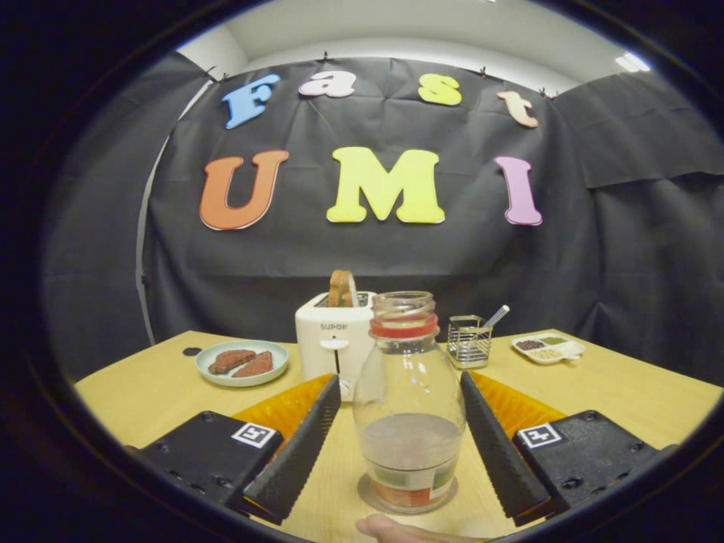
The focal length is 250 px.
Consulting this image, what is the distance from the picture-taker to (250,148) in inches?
26.90

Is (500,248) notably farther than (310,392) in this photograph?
Yes

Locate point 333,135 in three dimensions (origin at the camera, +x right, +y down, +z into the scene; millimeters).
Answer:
(-110, -503, 685)

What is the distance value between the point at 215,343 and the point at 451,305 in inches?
25.64

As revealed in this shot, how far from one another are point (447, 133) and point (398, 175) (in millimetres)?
289

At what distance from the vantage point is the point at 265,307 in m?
0.65

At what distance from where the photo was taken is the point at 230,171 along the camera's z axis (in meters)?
0.68

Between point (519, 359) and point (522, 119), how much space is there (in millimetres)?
1097

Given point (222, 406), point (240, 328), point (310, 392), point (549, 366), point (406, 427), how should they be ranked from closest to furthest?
point (406, 427)
point (310, 392)
point (222, 406)
point (549, 366)
point (240, 328)

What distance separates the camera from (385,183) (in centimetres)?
67.8

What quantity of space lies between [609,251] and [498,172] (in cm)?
63.1

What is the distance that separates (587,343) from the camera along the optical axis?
1.300 ft

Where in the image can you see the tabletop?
[159, 392]

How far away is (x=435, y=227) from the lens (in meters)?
0.67

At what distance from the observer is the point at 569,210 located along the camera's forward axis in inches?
27.15

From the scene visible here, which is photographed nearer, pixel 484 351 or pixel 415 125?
pixel 484 351

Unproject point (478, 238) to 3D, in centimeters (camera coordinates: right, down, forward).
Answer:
(34.2, -11.6, 67.1)

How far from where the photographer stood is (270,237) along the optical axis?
0.66m
